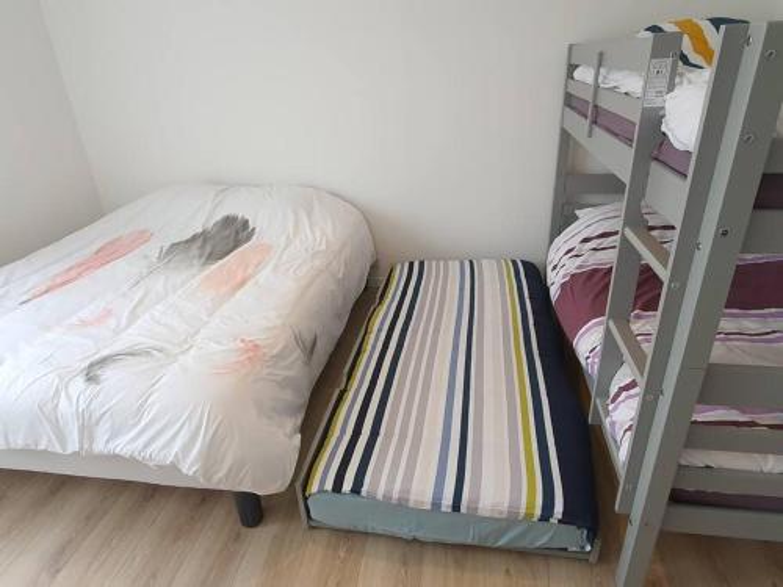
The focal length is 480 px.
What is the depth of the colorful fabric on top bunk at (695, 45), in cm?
173.0
